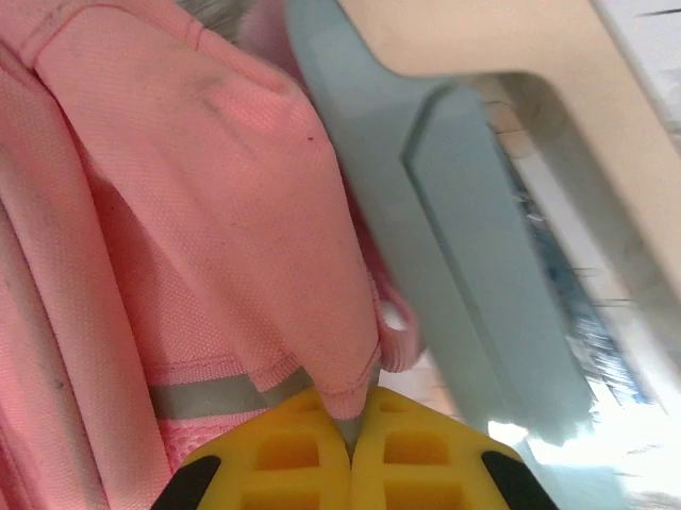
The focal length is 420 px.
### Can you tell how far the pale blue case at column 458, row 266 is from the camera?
Looks like 0.088 m.

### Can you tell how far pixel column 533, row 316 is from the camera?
Looks like 0.087 m.

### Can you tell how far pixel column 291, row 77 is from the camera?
Looks like 0.083 m.

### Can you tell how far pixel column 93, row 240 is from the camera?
Looks like 0.095 m.

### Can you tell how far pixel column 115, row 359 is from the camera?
Looks like 0.097 m.

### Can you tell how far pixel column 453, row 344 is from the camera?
Looks like 0.092 m.

